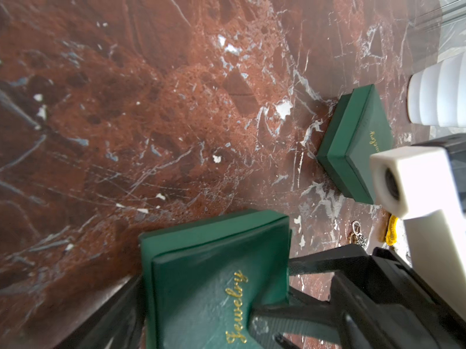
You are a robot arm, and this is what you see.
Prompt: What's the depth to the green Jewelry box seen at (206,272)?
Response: Depth: 0.093 meters.

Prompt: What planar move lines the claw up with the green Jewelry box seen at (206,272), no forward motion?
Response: About 0.017 meters left and 0.007 meters up.

